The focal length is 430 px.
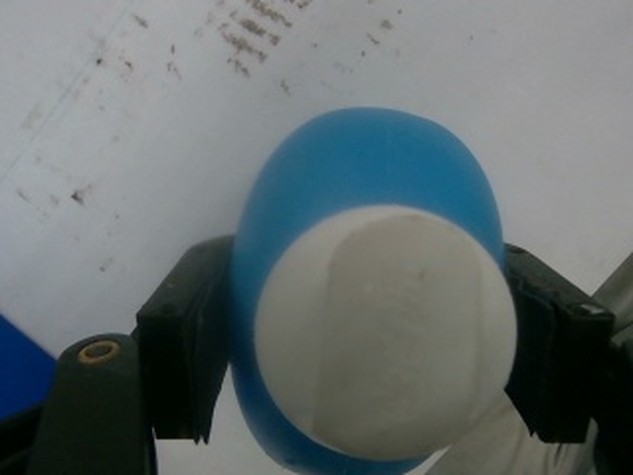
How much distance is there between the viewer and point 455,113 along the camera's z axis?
234 millimetres

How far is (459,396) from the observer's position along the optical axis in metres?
0.066

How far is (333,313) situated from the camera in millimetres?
64

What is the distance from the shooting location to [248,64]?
0.232 m

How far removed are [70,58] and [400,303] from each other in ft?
0.822

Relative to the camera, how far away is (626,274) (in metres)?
0.365

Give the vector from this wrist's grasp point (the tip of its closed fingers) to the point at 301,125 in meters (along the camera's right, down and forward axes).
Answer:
(-0.016, -0.069, 0.122)

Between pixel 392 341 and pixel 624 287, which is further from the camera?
pixel 624 287

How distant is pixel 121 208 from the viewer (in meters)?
0.241

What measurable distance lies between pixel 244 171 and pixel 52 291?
0.133m

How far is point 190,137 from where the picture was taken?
237 millimetres

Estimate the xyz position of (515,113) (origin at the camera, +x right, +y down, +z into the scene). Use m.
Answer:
(0.108, -0.067, 0.233)

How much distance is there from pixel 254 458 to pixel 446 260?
0.777ft

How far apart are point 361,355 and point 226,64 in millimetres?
210

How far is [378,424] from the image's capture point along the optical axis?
6.5 cm

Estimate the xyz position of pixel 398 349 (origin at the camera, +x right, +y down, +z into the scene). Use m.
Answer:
(0.012, 0.017, 0.064)

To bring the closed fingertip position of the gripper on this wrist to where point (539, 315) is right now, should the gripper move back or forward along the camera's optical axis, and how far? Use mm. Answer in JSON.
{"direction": "back", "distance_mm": 36}

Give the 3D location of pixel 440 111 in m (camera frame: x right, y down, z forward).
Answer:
(0.067, -0.068, 0.234)

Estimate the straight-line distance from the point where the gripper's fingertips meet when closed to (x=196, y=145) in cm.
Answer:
15.6

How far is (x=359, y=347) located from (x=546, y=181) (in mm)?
216

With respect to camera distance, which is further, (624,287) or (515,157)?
(624,287)

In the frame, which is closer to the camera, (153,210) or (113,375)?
(113,375)

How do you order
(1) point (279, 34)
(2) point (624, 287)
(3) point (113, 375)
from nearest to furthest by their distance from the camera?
1. (3) point (113, 375)
2. (1) point (279, 34)
3. (2) point (624, 287)

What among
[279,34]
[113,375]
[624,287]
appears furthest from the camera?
[624,287]

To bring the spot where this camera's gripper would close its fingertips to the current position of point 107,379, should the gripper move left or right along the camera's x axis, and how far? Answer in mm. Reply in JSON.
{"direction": "left", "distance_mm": 39}

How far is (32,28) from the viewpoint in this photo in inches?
9.16
